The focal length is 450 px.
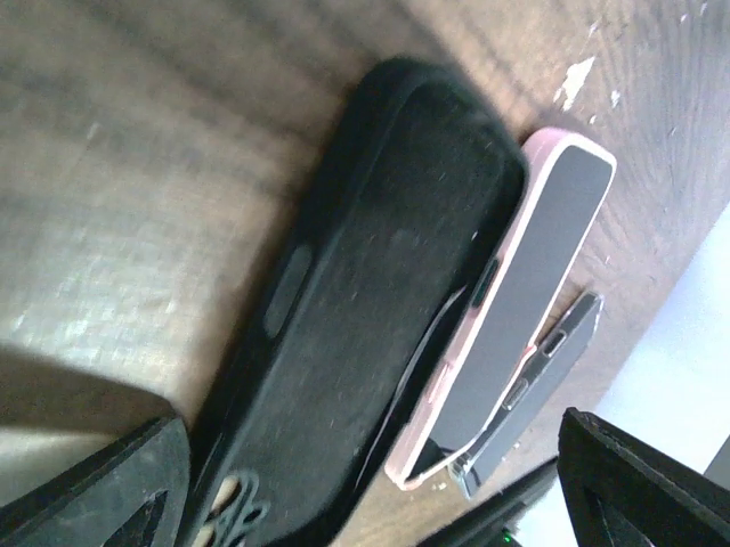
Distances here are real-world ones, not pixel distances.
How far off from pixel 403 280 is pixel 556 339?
18.5cm

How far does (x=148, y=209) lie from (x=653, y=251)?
0.43 m

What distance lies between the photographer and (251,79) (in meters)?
0.07

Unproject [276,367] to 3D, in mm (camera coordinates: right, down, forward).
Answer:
(-20, 19, 95)

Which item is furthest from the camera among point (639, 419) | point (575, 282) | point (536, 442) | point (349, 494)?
point (639, 419)

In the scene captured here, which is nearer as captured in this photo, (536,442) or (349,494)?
(349,494)

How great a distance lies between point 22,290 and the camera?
64 mm

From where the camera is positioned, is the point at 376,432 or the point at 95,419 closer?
the point at 95,419

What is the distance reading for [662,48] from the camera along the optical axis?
0.621 feet

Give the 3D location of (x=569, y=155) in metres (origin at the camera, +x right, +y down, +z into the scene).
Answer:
(0.065, -0.039, 0.143)

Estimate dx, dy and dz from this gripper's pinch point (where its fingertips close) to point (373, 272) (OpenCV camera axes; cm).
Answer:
(0.0, -3.6, 1.7)

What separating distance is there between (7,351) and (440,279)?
0.346 feet

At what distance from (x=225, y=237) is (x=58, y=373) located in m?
0.04

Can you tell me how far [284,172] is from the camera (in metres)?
0.09

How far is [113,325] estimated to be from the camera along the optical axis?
0.08m

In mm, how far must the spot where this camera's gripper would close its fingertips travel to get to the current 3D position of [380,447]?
69

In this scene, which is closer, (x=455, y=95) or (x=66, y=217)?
(x=66, y=217)

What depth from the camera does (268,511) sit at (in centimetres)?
13.4

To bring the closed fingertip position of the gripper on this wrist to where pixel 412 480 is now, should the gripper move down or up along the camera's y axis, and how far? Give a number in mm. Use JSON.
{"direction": "down", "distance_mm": 51}

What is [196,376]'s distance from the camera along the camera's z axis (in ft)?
0.31

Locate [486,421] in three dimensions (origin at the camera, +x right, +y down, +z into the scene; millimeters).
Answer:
(59, 73, 227)

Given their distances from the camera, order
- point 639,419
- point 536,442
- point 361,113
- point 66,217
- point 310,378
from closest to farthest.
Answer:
1. point 66,217
2. point 361,113
3. point 310,378
4. point 536,442
5. point 639,419

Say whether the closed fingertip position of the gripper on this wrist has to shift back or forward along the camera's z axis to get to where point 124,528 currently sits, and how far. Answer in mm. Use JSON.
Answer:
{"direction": "back", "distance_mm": 17}

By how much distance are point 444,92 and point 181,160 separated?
0.06m

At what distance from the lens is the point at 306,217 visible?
0.297 feet

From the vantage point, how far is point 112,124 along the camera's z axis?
62 millimetres

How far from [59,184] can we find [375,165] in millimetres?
56
